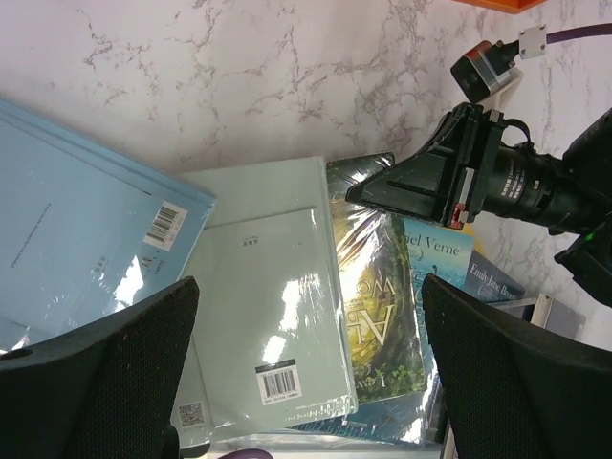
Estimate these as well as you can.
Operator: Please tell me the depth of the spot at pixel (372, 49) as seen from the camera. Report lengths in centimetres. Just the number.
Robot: 38.0
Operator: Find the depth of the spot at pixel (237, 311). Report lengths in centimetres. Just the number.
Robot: 30.1
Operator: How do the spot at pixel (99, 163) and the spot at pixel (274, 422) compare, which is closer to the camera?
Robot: spot at pixel (99, 163)
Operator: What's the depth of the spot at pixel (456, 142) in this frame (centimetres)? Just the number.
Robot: 29.8
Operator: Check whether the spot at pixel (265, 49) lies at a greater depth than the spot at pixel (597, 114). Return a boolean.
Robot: False
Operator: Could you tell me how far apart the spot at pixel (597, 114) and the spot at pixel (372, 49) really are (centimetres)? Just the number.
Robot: 42.7
